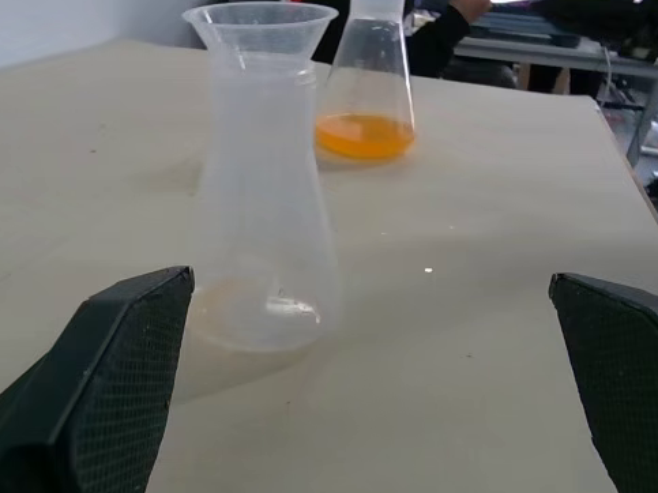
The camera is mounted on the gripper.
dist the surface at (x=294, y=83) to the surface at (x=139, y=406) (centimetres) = 15
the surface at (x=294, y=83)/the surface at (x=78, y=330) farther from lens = surface at (x=294, y=83)
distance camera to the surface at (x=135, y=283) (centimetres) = 9
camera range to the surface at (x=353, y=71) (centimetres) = 41
